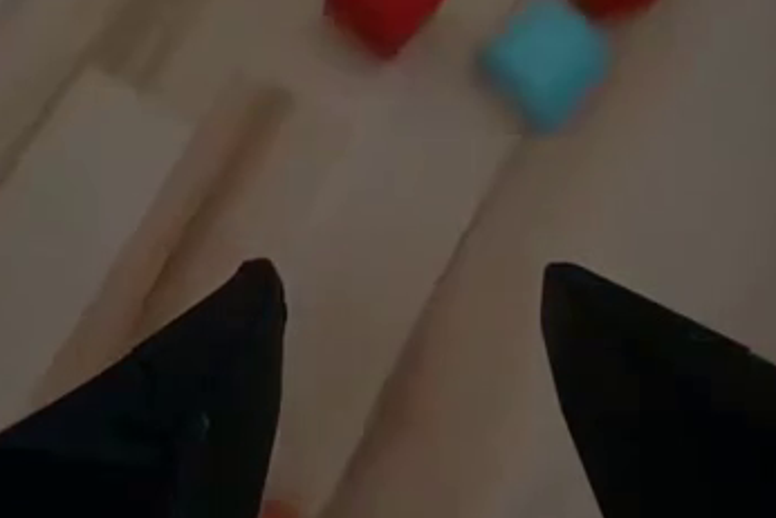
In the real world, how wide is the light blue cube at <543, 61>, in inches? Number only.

1.5

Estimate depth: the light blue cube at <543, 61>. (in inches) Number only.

9.4

